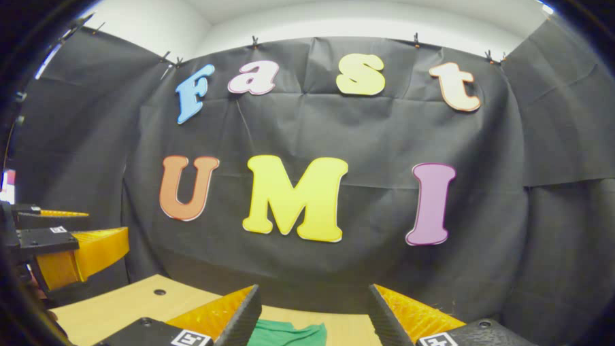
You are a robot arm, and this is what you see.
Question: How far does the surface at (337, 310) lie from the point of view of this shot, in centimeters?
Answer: 64.3 cm.

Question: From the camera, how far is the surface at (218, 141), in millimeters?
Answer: 824 mm.

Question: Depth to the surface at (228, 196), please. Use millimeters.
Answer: 753 mm.

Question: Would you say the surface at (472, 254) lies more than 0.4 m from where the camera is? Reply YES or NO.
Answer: YES.

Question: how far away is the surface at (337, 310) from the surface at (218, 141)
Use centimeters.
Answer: 87.4 cm.

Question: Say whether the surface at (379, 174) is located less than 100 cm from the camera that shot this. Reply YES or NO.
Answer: YES.

